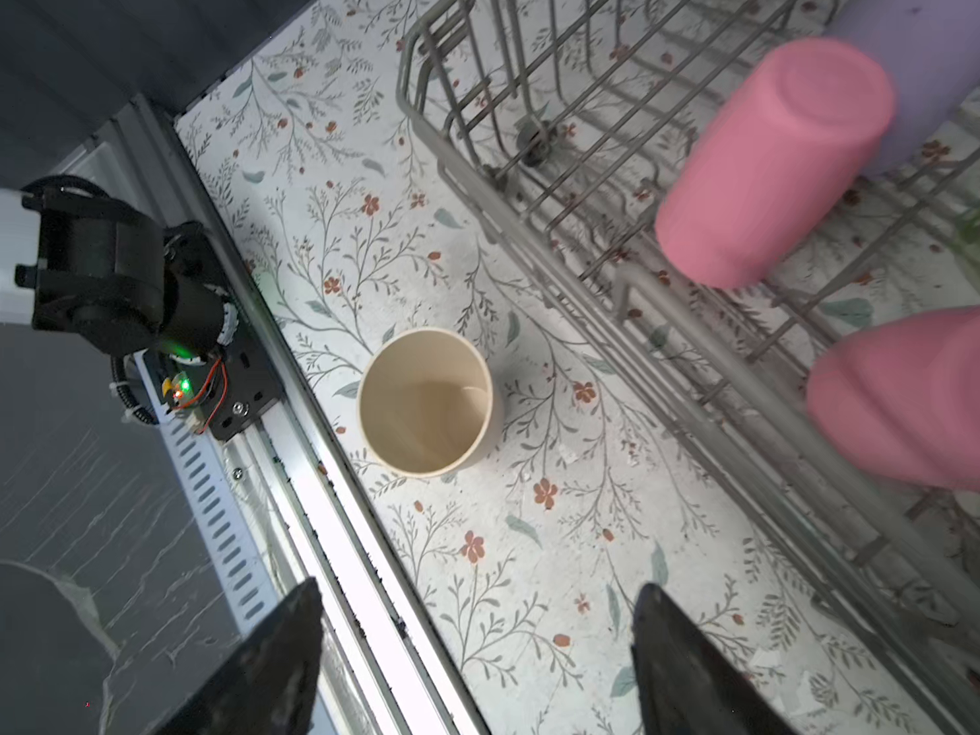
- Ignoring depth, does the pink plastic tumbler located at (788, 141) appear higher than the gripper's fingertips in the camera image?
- Yes.
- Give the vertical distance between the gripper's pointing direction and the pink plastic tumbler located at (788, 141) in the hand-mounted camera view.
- Go 80 mm up.
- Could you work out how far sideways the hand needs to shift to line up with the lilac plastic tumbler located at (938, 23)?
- From here, 205 mm right.
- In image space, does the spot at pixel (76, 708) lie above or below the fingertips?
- In the picture, the spot at pixel (76, 708) is below the fingertips.
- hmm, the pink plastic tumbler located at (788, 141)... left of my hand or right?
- Right, as far as I can tell.
